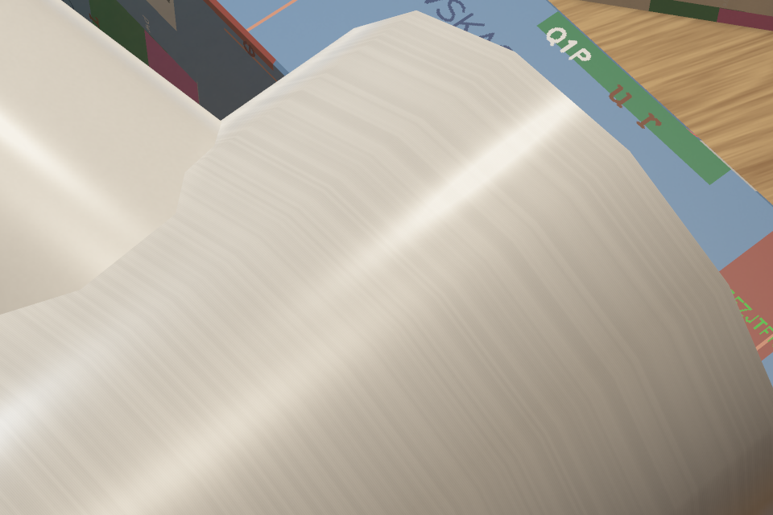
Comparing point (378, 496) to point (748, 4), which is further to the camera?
point (748, 4)

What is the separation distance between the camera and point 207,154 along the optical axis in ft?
0.951

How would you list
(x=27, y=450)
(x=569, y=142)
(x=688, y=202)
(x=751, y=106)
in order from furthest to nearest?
(x=751, y=106), (x=688, y=202), (x=569, y=142), (x=27, y=450)

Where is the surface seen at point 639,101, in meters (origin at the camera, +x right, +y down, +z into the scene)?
(0.048, -0.029, 0.422)

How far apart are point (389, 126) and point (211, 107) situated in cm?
19.2

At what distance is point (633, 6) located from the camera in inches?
26.79

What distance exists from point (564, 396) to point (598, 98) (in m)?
0.162

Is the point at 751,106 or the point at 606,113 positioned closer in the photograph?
the point at 606,113

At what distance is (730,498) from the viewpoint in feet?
0.946

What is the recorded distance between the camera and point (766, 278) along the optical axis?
40.2 centimetres

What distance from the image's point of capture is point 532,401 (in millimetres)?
267

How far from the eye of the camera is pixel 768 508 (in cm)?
29.8

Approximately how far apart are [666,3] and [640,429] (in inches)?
16.43

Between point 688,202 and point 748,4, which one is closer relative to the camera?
point 688,202

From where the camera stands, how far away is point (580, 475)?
10.65 inches

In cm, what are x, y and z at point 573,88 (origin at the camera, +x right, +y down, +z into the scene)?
(3.5, -3.2, 42.4)

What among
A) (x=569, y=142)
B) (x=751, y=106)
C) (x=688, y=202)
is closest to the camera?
(x=569, y=142)

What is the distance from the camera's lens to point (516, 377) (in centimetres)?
26.7

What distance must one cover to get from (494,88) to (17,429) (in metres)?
0.074

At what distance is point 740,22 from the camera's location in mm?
677

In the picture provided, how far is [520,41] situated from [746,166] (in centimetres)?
23.6

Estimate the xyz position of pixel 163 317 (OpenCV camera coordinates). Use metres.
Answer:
(-0.026, 0.007, 0.264)
